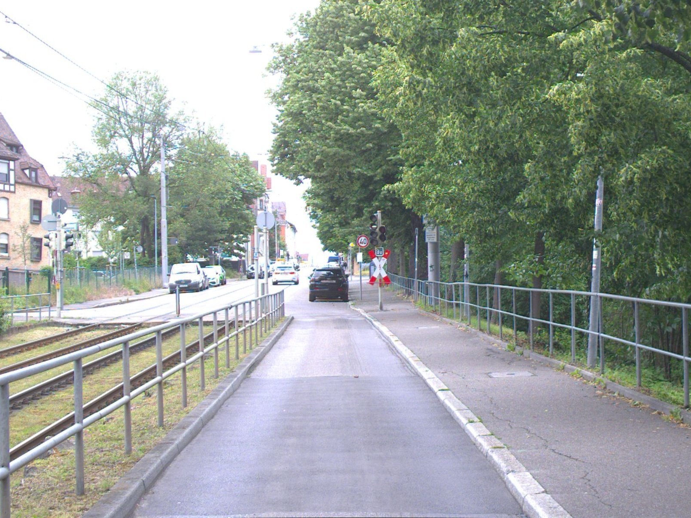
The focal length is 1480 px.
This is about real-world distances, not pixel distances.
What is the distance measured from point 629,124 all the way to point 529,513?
4315mm

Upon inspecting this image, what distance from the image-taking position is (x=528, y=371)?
63.1ft

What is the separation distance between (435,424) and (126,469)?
4.31m

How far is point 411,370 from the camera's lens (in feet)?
71.7

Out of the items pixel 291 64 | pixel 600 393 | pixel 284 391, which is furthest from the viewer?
pixel 291 64

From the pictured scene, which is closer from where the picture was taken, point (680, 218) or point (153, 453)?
point (153, 453)

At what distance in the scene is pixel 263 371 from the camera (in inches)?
822

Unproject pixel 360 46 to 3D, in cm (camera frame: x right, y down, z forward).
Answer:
(43, -603, 4234)

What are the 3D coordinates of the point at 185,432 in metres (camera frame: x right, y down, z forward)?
(-1.36, 1.47, 12.59)

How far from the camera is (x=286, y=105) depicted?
65.5 m

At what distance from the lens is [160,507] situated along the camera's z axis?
923 centimetres

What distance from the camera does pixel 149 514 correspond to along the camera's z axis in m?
8.94

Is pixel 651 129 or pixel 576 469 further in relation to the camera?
pixel 651 129

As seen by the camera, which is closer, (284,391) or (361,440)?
(361,440)

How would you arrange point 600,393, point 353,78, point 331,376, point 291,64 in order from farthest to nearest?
point 291,64
point 353,78
point 331,376
point 600,393

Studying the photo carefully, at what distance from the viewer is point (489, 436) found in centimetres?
1228

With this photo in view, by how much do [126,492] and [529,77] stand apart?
260 inches

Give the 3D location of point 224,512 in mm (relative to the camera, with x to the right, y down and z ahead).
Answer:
(-742, 1547, 9085)

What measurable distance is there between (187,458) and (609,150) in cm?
418

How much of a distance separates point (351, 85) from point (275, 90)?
22.3m

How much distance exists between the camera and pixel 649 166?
1283cm

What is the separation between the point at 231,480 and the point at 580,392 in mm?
6405

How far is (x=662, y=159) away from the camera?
1166 centimetres
